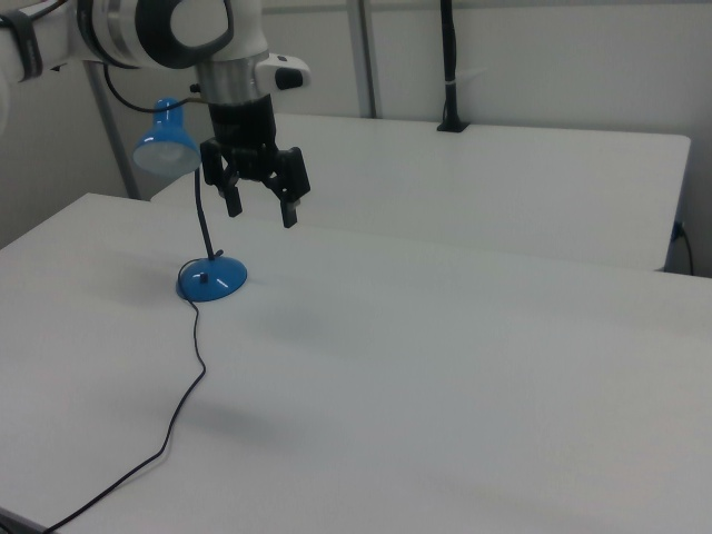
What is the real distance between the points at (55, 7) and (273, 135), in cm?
26.6
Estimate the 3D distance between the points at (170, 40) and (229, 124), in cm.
14.4
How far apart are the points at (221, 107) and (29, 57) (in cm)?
21.7
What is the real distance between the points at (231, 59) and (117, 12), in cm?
13.0
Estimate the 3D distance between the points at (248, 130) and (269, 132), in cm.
2.9
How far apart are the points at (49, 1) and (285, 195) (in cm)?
32.5
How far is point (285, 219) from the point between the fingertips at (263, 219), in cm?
5.0
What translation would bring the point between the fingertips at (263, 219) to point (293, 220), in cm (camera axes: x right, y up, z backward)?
4.3, -0.4, 3.7
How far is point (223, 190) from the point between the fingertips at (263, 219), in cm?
6.4
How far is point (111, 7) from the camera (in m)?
0.666
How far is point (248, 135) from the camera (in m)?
0.796
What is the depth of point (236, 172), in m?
0.859
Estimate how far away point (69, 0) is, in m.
0.699
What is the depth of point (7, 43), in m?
0.645
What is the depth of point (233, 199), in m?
0.899
